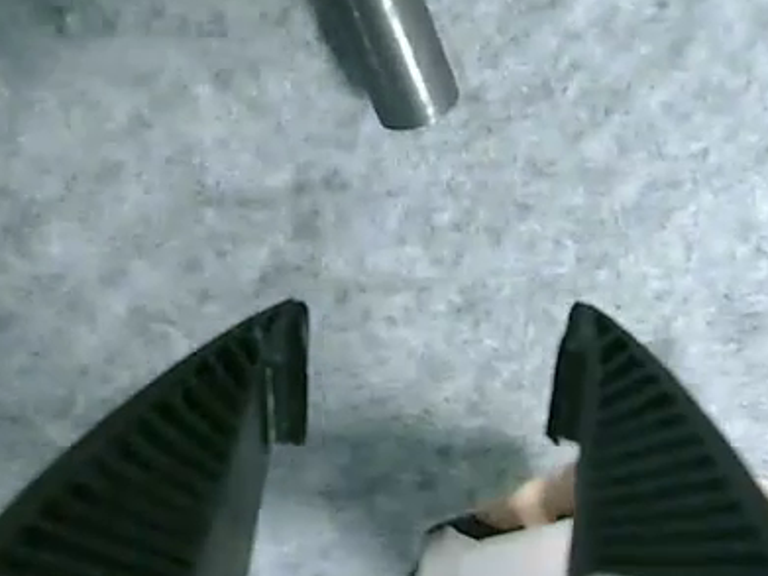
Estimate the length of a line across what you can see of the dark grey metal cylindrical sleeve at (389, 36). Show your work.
True size ≈ 1.5 cm
Endpoints: (360, 47), (432, 20)
Apparent size = √((432 − 360)² + (47 − 20)²) = 77 px
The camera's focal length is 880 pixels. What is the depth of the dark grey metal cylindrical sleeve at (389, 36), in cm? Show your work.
Distance from the camera = focal length × true size ÷ apparent size = 880 × 1.5 ÷ 77 = 17.1 cm
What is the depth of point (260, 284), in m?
0.215
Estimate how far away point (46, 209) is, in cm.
20.2
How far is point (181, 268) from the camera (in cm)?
21.2
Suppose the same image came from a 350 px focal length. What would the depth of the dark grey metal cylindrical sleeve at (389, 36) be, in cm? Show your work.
Distance from the camera = focal length × true size ÷ apparent size = 350 × 1.5 ÷ 77 = 6.8 cm
